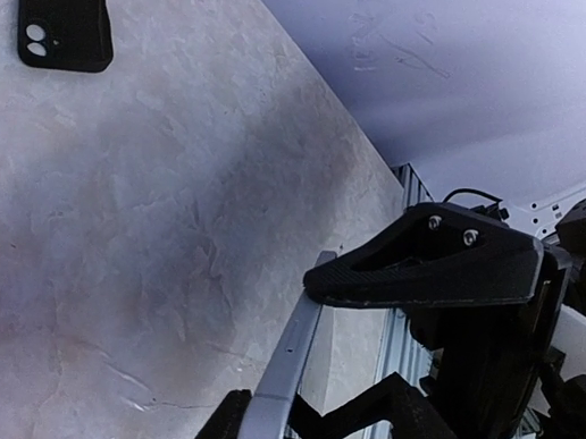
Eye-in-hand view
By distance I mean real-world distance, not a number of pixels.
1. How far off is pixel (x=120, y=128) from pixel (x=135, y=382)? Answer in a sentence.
The actual distance between pixel (x=135, y=382) and pixel (x=120, y=128) is close to 172 mm.
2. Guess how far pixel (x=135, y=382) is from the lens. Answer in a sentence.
From the viewpoint of this photo, pixel (x=135, y=382) is 208 mm away.
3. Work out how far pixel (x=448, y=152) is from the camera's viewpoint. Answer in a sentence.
From where the picture was taken, pixel (x=448, y=152) is about 670 mm away.
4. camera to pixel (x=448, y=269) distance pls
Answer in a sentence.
Judging by eye, pixel (x=448, y=269) is 123 mm from the camera.
